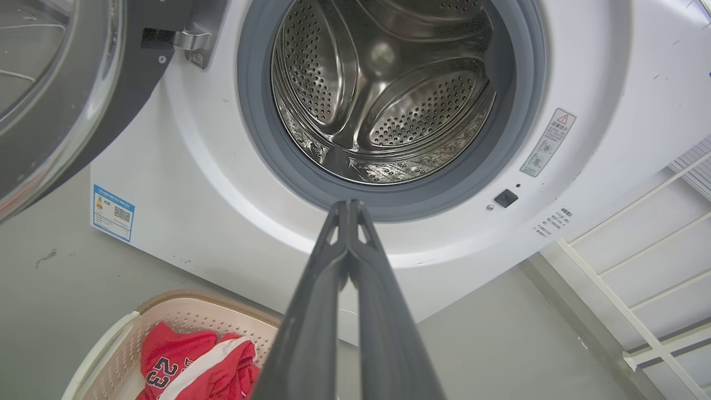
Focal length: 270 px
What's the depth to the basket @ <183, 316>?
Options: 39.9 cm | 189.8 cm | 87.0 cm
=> 39.9 cm
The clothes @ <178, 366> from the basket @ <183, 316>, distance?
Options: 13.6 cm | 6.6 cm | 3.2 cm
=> 6.6 cm
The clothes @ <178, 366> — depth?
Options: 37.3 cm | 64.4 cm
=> 37.3 cm
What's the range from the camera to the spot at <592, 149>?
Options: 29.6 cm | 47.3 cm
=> 29.6 cm
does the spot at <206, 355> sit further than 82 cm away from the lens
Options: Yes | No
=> No
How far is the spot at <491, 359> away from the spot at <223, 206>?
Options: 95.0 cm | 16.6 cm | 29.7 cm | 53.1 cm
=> 95.0 cm
